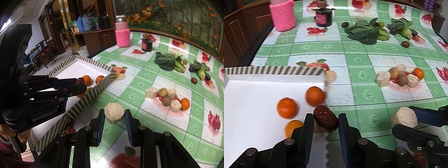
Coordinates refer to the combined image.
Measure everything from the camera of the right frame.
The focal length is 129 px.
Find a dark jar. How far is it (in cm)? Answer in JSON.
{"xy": [324, 18], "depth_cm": 38.3}
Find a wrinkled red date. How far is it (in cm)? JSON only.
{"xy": [325, 118], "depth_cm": 11.4}
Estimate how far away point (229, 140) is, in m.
0.15
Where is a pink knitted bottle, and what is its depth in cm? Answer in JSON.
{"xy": [282, 9], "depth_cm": 33.3}
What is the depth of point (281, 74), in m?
0.23
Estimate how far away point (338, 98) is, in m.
0.23
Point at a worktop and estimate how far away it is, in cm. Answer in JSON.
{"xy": [352, 55], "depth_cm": 30.1}
